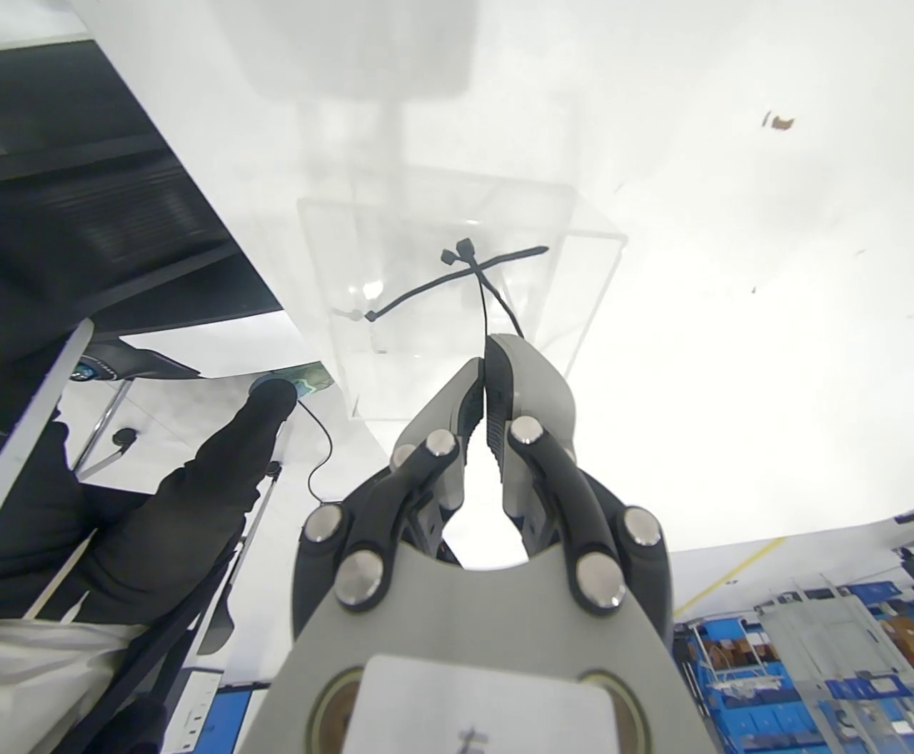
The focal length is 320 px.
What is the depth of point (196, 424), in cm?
115.1
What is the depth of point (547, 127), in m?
0.11
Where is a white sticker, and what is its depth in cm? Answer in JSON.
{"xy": [410, 705], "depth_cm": 4.5}
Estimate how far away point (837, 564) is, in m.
3.03
